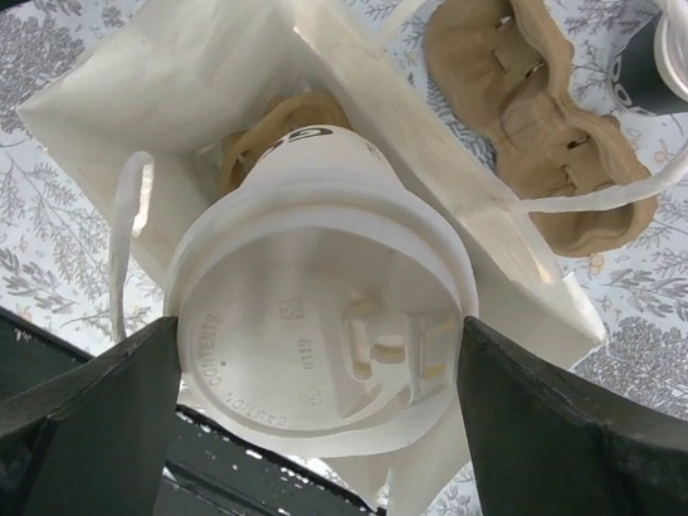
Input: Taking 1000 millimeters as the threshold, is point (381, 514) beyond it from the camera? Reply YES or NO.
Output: NO
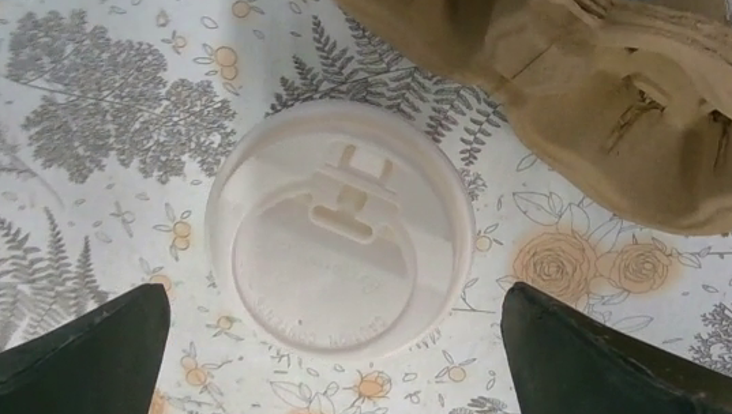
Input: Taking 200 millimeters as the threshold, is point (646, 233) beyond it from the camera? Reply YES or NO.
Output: YES
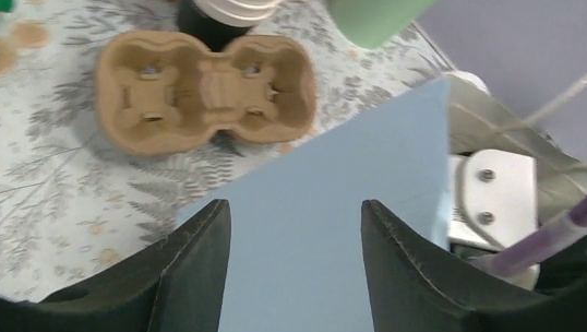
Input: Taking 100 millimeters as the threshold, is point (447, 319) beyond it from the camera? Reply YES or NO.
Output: NO
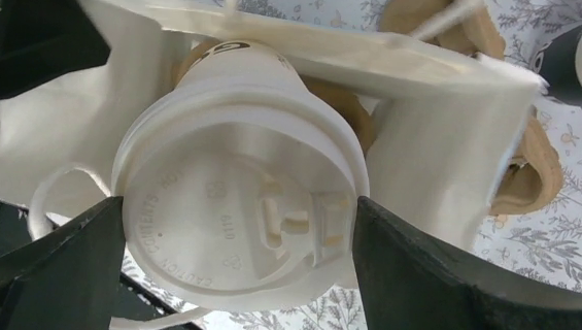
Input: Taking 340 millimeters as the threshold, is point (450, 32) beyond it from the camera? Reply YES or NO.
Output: YES
